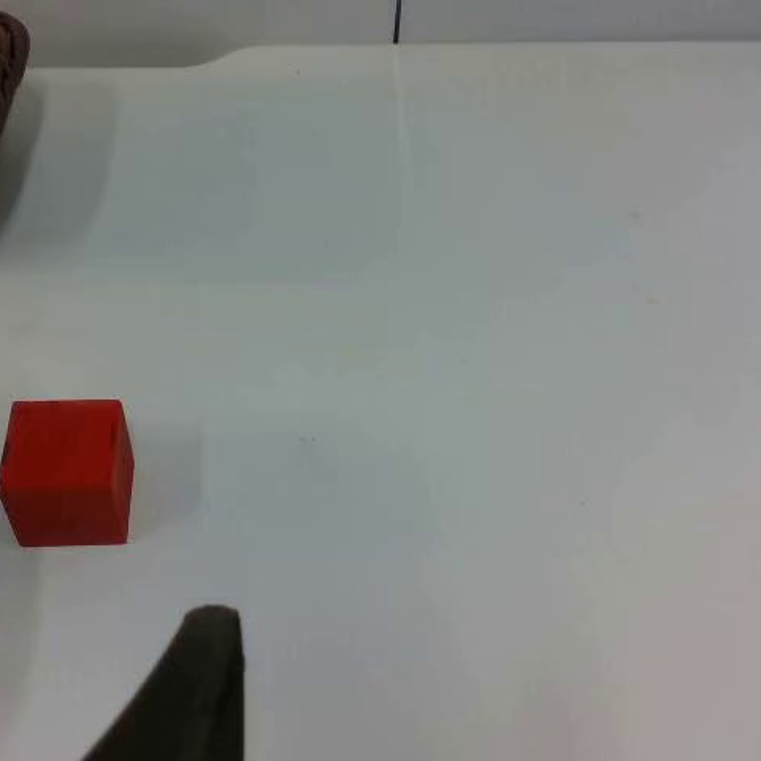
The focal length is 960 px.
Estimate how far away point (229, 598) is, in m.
0.426
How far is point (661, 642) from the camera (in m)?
0.409
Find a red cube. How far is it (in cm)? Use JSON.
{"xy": [67, 473], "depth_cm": 40.7}
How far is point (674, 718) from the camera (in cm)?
38.8
